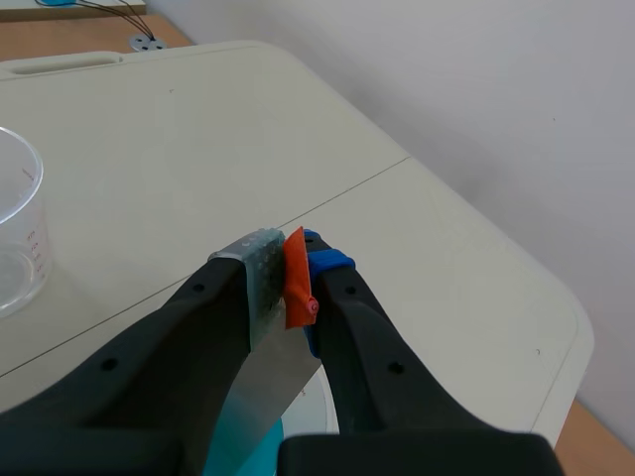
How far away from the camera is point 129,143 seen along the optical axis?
34.3 centimetres

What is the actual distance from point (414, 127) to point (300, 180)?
295 millimetres

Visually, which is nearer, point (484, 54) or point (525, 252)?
point (525, 252)

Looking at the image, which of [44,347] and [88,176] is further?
[88,176]

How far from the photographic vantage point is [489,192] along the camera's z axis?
0.56 m

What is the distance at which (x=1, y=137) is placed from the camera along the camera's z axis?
0.679 feet

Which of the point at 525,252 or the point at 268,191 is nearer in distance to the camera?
the point at 268,191

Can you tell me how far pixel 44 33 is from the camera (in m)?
0.71

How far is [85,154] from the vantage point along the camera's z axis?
32.1cm

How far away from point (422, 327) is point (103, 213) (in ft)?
0.88

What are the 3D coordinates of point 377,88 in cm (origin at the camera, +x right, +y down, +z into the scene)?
(8.5, -23.3, 61.4)

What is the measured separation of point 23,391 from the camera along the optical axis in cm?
21.3

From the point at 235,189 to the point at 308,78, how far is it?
0.23m

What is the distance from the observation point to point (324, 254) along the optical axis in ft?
0.36

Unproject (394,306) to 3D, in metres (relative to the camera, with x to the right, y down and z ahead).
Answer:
(0.059, 0.060, 0.327)

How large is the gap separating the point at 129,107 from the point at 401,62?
384 mm

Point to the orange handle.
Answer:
(299, 292)

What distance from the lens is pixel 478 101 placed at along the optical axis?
521mm
